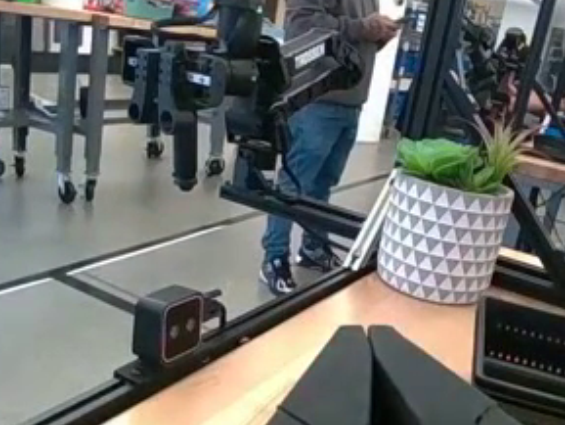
farther object (the spot at pixel x=38, y=306 | the spot at pixel x=53, y=234):
the spot at pixel x=53, y=234
the spot at pixel x=153, y=255 vs the spot at pixel x=24, y=377 nearer:
the spot at pixel x=24, y=377
the spot at pixel x=0, y=192 camera depth:
3.6 m
camera depth of the spot at pixel x=85, y=359:
2.1 m
the spot at pixel x=85, y=359 ↔ the spot at pixel x=38, y=306 distance:
0.4 m
the spot at pixel x=63, y=375 range from camera:
2.0 m
the spot at pixel x=0, y=192–the spot at pixel x=63, y=375 distance:
2.0 m
